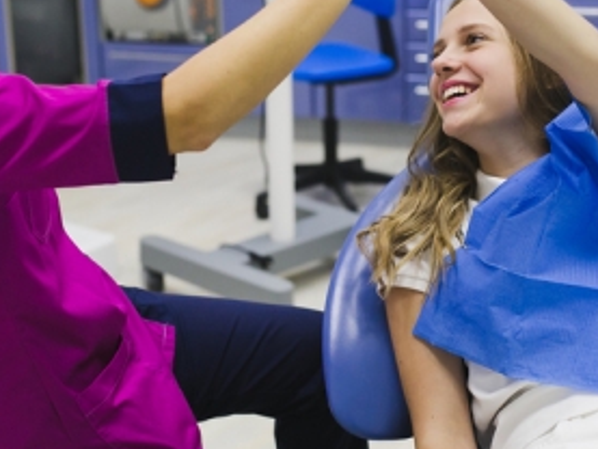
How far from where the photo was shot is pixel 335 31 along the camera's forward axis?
497cm

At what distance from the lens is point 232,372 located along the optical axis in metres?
1.70

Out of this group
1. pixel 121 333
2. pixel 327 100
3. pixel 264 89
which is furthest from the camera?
pixel 327 100

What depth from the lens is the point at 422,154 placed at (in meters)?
1.75

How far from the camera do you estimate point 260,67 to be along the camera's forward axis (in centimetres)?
123

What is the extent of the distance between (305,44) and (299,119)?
12.6 feet

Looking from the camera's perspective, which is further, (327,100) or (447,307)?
(327,100)

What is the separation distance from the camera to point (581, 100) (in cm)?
153

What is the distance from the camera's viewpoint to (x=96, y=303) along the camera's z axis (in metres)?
1.46

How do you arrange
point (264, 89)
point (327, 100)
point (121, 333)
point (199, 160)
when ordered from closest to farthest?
point (264, 89)
point (121, 333)
point (327, 100)
point (199, 160)

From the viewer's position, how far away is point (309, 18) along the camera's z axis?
1261 millimetres

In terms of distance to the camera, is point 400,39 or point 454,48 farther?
point 400,39

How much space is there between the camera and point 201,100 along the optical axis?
121 centimetres

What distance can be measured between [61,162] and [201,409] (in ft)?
1.97

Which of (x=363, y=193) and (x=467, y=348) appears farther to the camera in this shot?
(x=363, y=193)

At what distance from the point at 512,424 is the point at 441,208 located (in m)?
0.30

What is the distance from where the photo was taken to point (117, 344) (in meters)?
1.49

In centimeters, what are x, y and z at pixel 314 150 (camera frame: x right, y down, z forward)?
(6, -30, 497)

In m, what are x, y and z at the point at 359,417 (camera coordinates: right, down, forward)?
(0.07, 0.24, 1.54)

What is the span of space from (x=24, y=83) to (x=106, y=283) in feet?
1.45

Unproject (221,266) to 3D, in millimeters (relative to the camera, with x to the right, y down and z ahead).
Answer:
(-208, 112, 3370)

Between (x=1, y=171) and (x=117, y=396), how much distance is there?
354 mm

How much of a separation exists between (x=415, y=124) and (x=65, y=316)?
141 inches
